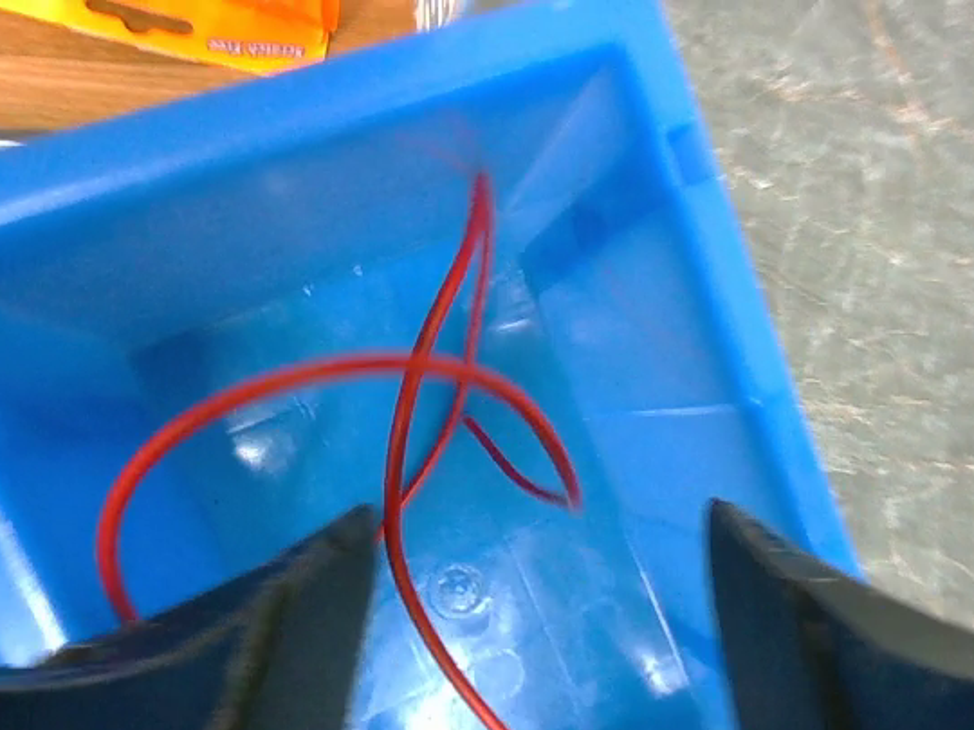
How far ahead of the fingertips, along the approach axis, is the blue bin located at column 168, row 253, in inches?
~1.7 in
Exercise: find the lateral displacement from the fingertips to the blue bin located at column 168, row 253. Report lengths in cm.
left by 7.7 cm
